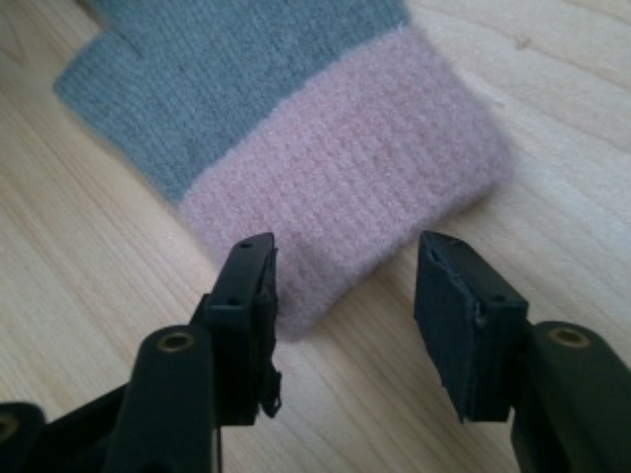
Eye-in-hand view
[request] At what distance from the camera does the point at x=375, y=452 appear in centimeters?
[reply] It's about 11.5 cm away.
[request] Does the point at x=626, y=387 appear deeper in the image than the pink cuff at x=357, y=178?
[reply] no
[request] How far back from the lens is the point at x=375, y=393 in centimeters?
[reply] The camera is 11.7 cm from the point at x=375, y=393.
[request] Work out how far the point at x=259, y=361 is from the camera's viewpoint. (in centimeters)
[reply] I'd estimate 7.5 cm.
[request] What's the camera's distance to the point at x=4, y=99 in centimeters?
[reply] It's roughly 15.5 cm from the lens.
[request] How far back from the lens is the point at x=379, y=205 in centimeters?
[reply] 11.7 cm or so.
